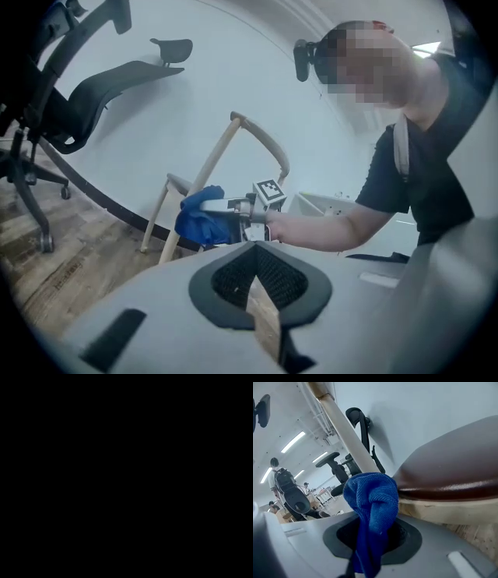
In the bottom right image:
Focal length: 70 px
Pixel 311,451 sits 356.6 centimetres from the camera.
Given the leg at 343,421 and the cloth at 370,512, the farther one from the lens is the leg.
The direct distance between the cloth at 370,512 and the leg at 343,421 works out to 15.6 centimetres.
